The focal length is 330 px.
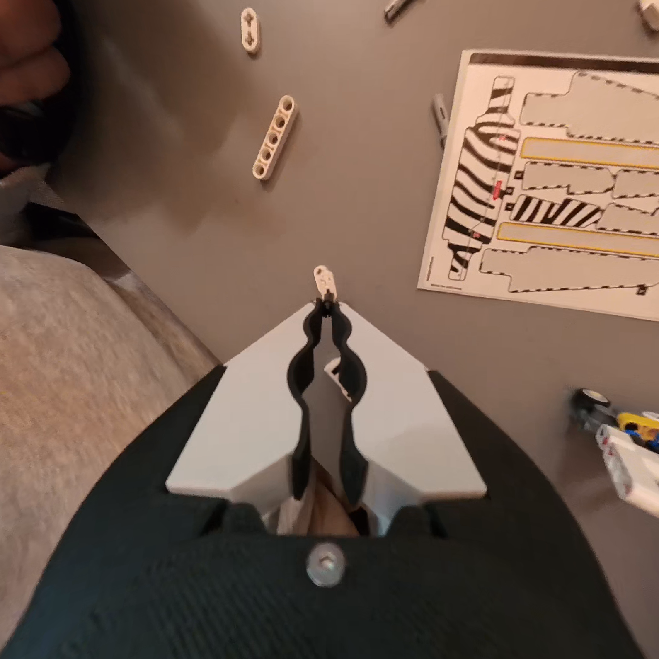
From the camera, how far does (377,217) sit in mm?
176

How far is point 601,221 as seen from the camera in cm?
15.6

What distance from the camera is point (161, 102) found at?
178mm

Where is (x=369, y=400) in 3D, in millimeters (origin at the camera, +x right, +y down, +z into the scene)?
(10, 18, 84)

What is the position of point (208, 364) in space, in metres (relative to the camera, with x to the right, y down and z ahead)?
(-0.081, 0.024, 0.224)

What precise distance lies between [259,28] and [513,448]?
0.202 meters

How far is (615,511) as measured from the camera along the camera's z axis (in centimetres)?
20.0

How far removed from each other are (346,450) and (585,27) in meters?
0.192

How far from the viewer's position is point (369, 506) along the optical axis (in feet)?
0.247

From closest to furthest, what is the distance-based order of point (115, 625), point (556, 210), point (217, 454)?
point (115, 625)
point (217, 454)
point (556, 210)

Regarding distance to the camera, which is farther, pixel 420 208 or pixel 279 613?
pixel 420 208

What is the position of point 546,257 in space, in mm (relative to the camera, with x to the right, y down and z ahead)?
(107, -35, 165)

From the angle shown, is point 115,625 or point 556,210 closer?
point 115,625

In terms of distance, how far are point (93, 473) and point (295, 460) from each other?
14.8 cm

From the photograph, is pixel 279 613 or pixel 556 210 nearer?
pixel 279 613

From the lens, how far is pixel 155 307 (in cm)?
21.4

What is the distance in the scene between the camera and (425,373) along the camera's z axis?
0.093m

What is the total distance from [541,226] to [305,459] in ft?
0.521

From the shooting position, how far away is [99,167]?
0.195m

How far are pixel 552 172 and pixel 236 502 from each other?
18.2 centimetres

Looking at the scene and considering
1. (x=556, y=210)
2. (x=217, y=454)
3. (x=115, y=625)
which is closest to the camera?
(x=115, y=625)

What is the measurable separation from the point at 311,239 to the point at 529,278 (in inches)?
4.51

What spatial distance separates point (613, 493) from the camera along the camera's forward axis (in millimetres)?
197
